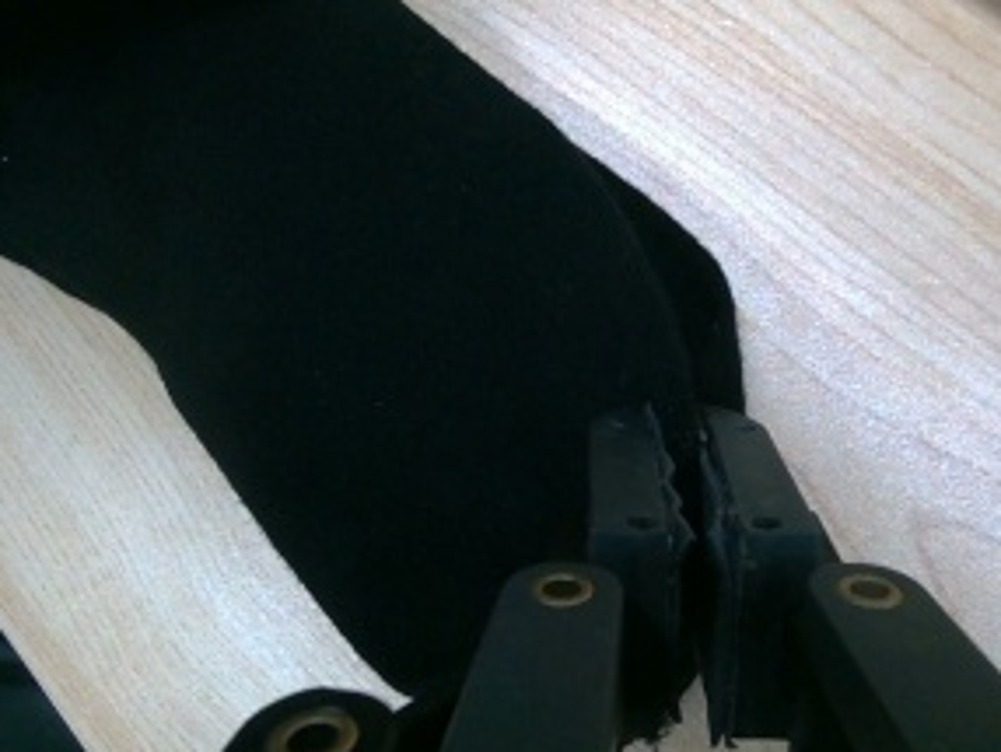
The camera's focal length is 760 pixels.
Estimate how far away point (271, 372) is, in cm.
12.6
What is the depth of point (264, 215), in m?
0.129
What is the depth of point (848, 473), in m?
0.118
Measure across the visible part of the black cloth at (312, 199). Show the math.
True size ≈ 7.9 cm
Endpoints: (150, 352), (464, 57)
Size in the image = √((464 - 150)² + (352 - 57)²) = 431 px
